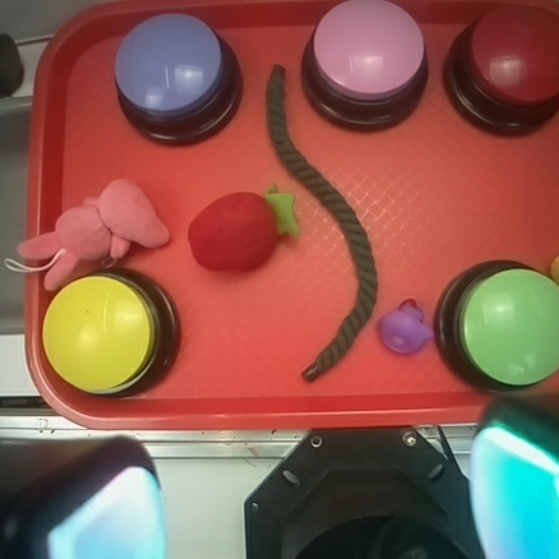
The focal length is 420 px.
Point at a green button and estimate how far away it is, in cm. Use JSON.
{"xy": [516, 326], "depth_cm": 25.6}
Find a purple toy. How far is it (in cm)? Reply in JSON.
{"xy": [406, 328], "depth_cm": 26.0}
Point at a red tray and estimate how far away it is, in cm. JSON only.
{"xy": [484, 178], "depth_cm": 29.4}
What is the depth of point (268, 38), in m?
0.29
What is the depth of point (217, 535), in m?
0.27
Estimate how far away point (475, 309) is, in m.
0.26
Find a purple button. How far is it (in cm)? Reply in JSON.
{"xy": [170, 68], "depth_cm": 25.8}
